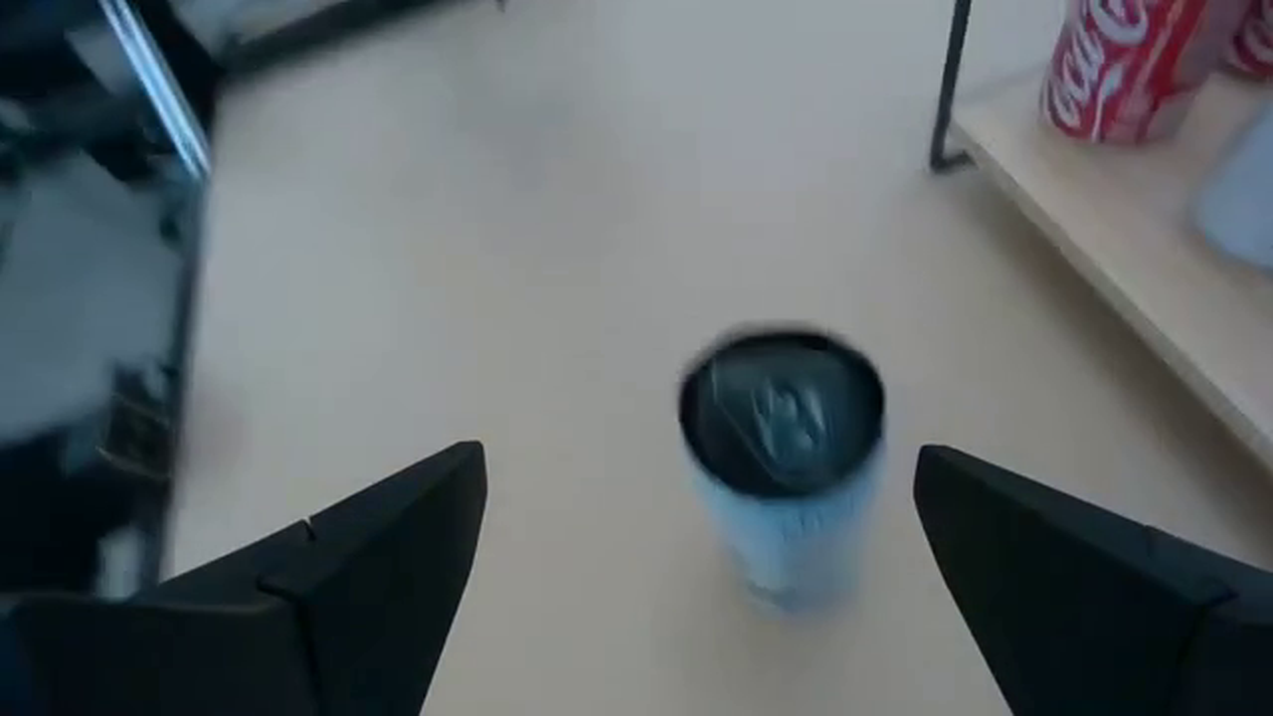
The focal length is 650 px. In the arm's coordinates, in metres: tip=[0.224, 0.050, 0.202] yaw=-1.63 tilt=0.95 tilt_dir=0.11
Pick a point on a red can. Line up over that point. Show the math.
Red can: pixel (1138, 52)
Where the gripper would land: (773, 656)
Error right in the image ~ 0.187 m
Error up in the image ~ 0.223 m
Image right, in the arm's axes = (cos(yaw), sin(yaw)) = (cos(-1.63), sin(-1.63)) = (-0.059, -0.998)
Image up, in the arm's axes = (-sin(yaw), cos(yaw)) = (0.998, -0.059)
Move = error right * image right + error up * image up = 0.187 * (-0.059, -0.998) + 0.223 * (0.998, -0.059) = (0.212, -0.200) m
Goal = tip + move = (0.224, 0.050) + (0.212, -0.200) = (0.436, -0.150) m
Distance to move = sqrt(0.212**2 + (-0.200)**2) = 0.291 m
Lined up to begin with (within 0.02 m)? 0.291 >= 0.02, so no
